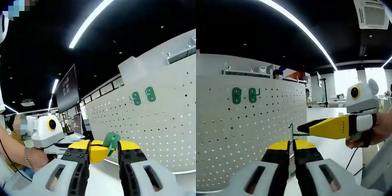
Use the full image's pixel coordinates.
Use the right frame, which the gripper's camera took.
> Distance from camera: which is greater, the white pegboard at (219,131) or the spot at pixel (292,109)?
The spot at pixel (292,109)
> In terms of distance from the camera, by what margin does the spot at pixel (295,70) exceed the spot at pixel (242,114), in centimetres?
452.3 cm
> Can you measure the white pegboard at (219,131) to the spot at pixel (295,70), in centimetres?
487.9 cm
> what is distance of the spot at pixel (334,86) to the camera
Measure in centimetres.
508.1 cm
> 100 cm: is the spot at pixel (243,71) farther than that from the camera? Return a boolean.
True
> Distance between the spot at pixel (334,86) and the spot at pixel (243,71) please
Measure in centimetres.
504.9 cm
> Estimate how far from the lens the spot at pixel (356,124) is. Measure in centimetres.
8.7 cm
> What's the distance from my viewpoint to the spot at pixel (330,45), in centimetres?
275.4 cm
